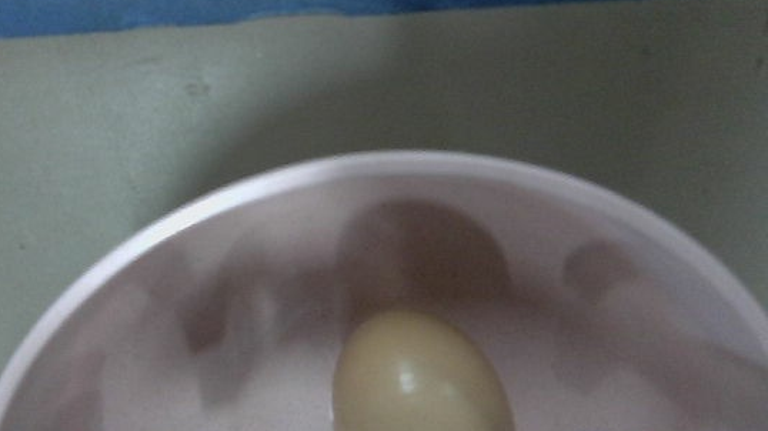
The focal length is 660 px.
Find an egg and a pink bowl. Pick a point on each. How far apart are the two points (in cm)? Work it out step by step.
Egg: pixel (423, 421), depth ≈ 15.1 cm
Pink bowl: pixel (194, 340), depth ≈ 16.4 cm
Offset across the image ≈ 5.7 cm
Depth offset = 16.4 - 15.1 = 1.3 cm
Distance = sqrt(offset across the image^2 + depth offset^2) = sqrt(5.7^2 + 1.3^2) = 5.8 cm
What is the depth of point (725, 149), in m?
0.169
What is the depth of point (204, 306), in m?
0.162
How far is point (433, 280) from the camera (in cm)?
16.9
